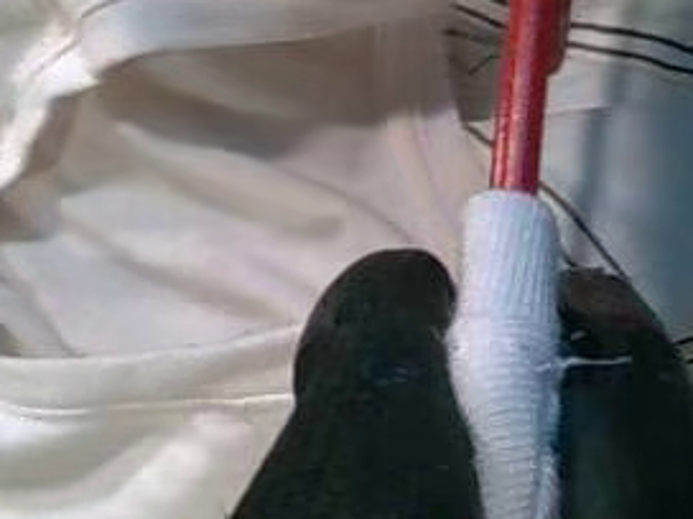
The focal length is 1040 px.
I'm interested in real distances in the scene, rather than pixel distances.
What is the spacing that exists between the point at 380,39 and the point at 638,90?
2.05 inches

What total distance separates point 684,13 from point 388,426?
168mm

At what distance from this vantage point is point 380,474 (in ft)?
0.20

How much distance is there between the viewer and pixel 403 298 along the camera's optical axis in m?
0.07

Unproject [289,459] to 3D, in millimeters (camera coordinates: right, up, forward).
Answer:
(-4, -13, 65)

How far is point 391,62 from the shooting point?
0.683ft

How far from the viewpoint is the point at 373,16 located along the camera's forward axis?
0.19m

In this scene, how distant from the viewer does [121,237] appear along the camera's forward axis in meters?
0.22

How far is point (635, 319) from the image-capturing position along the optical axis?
74 millimetres

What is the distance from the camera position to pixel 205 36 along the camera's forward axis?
18.4 cm

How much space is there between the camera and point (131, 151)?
21.1cm

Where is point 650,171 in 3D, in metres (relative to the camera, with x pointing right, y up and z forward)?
(0.057, 0.016, 0.190)

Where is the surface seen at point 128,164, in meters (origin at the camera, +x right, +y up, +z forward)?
(-0.044, 0.020, 0.213)

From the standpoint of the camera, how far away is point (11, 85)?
220 mm
